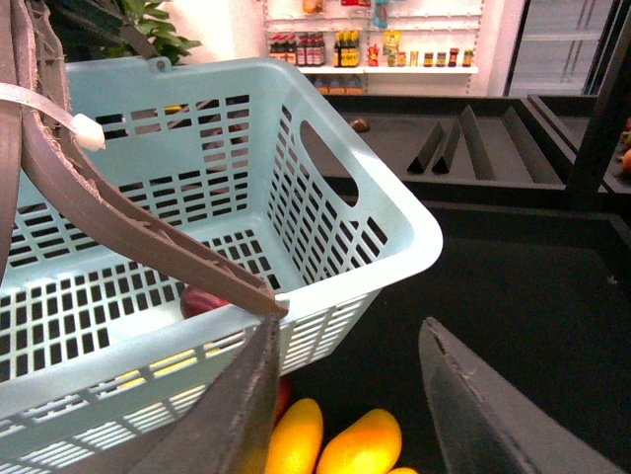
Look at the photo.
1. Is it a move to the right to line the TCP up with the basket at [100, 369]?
No.
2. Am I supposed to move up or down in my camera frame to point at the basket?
Down.
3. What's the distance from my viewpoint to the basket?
About 0.16 m.
